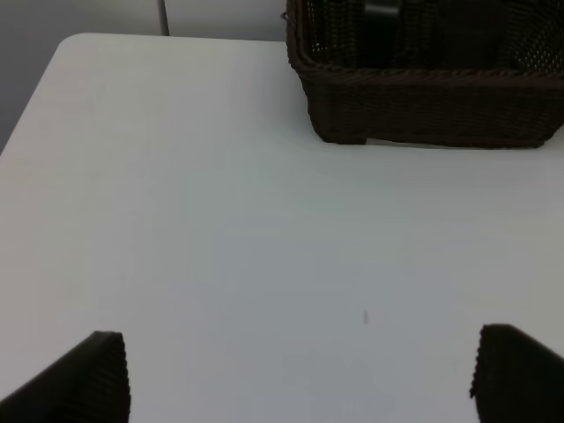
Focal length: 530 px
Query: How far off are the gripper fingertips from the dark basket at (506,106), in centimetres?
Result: about 42.6 cm
